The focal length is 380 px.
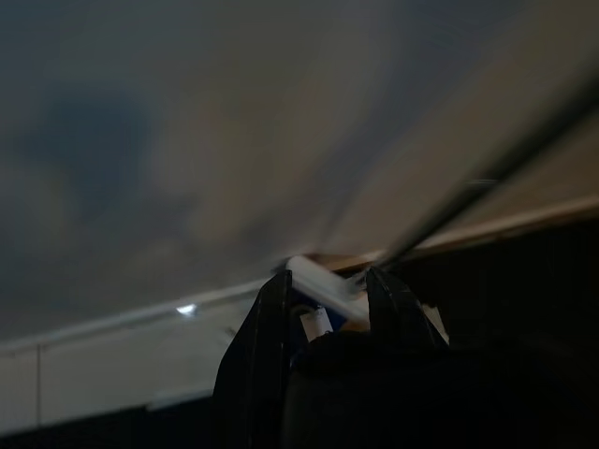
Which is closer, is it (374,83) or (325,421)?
(325,421)

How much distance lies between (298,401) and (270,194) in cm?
28.1

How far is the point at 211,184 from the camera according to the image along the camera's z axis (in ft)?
1.026

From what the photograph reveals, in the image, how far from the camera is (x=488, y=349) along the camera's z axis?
6.7 cm

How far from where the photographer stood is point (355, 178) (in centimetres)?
34.6

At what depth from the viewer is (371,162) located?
0.325 m

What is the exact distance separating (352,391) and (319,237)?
41.3cm

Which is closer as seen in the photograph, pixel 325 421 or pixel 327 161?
pixel 325 421

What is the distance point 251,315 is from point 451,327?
0.654 meters

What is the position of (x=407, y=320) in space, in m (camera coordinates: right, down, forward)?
(0.026, 0.025, 0.096)

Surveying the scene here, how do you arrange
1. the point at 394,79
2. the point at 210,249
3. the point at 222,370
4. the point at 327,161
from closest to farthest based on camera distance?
the point at 222,370 < the point at 394,79 < the point at 327,161 < the point at 210,249

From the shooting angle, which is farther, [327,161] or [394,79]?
[327,161]

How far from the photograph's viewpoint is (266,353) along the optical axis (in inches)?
3.34

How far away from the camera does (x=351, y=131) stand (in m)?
0.284

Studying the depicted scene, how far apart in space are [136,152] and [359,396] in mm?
242

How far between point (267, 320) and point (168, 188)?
23.8 cm

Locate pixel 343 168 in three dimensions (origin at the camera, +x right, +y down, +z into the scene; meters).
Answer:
(0.034, -0.047, 0.327)

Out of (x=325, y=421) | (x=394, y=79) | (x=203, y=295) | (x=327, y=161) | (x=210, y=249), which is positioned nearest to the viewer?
(x=325, y=421)

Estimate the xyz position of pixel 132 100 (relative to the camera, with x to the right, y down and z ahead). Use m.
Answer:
(-0.098, -0.071, 0.219)

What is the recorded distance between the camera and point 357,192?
1.223 feet

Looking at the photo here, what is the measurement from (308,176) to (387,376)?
0.270 m

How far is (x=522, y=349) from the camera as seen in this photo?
2.58 inches

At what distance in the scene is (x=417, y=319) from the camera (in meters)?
0.098
